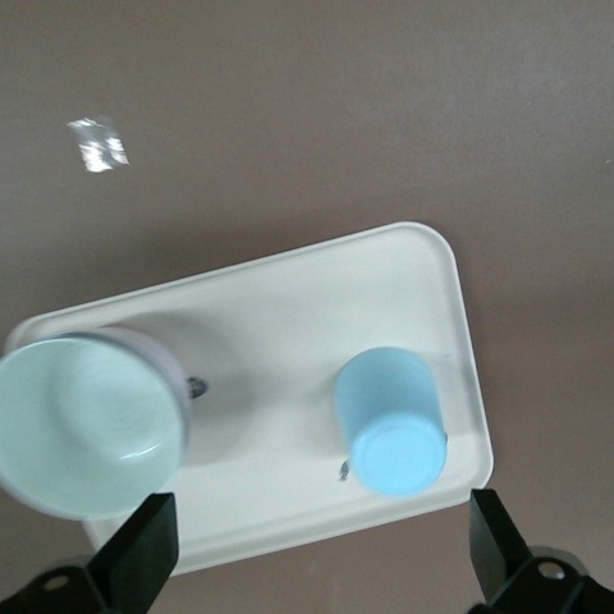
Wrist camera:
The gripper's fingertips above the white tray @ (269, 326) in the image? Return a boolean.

False.

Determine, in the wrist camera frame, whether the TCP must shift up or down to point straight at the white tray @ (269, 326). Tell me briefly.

Should be up.

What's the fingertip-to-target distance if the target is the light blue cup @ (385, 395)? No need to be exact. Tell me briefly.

Looks like 14 centimeters.

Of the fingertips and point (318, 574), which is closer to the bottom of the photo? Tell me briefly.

Point (318, 574) is closer to the bottom edge than the fingertips.

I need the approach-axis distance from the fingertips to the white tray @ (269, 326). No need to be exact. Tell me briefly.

18 centimeters ahead.

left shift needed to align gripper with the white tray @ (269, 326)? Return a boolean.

true

